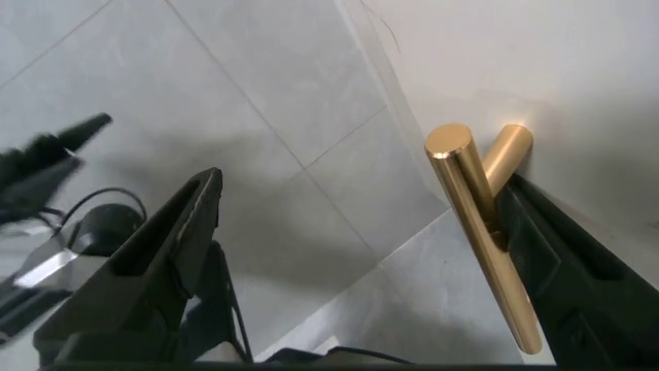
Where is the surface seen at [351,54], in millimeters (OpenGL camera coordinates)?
(34, 201, -514)

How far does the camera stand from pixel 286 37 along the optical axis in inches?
18.96

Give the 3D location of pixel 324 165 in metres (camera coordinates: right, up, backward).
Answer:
(-0.008, 0.037, -0.619)

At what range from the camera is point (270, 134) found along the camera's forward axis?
1.853 ft

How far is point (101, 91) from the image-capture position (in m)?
0.47

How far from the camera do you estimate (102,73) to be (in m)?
0.46

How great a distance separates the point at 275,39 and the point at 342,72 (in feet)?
0.37

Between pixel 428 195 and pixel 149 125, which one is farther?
pixel 428 195

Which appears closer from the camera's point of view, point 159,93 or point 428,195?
point 159,93

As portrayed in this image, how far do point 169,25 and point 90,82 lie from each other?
14.0cm

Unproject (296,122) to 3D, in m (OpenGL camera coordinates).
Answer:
(-0.055, 0.105, -0.559)

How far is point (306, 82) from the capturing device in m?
0.53

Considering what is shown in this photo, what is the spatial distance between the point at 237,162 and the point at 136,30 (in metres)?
0.24

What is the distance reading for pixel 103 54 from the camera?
44.6 centimetres

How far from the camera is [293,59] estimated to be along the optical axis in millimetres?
501

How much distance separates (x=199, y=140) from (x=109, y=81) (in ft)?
0.48

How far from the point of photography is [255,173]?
60.9cm

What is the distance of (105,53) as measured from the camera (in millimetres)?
446

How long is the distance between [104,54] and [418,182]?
1.857ft

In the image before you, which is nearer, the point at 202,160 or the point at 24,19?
the point at 24,19

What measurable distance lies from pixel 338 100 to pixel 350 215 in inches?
10.21
